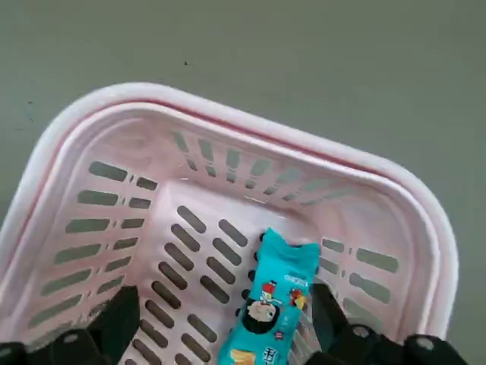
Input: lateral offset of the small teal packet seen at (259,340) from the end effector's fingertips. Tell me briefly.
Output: Should be 0.8 in right.
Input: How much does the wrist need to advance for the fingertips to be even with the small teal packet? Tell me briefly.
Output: I'd say 3.0 in.
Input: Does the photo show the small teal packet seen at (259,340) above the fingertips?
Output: No.
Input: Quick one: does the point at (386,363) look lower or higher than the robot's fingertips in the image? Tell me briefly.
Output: In the image, the point at (386,363) appears lower than the robot's fingertips.
